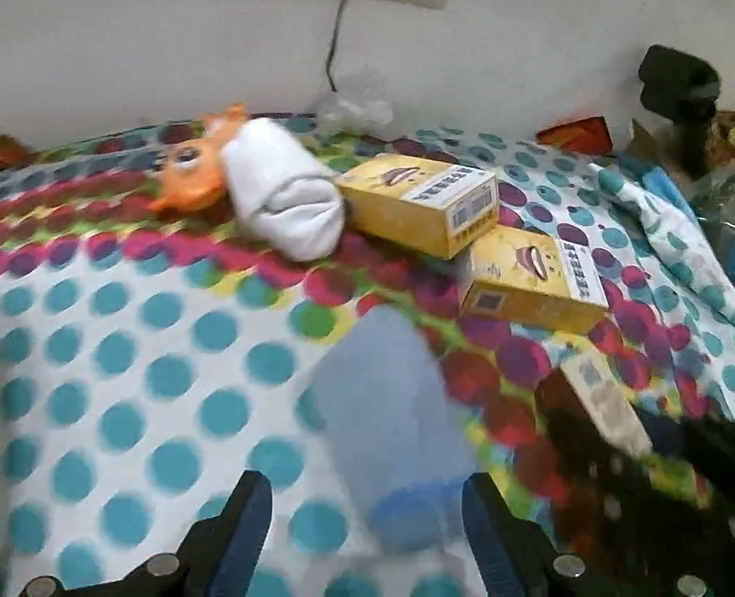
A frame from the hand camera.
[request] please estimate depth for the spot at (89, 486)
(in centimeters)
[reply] ~14.8 centimetres
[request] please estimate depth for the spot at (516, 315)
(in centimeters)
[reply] ~23.0 centimetres
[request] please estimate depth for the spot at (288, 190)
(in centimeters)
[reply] ~21.6 centimetres
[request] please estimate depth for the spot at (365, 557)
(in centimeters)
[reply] ~15.1 centimetres
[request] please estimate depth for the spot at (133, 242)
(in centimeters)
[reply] ~23.7 centimetres
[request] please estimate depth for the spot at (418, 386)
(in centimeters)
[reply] ~15.9 centimetres
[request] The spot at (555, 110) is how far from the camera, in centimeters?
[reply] ~37.1 centimetres
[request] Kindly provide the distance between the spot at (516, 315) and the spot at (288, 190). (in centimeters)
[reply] ~13.8 centimetres
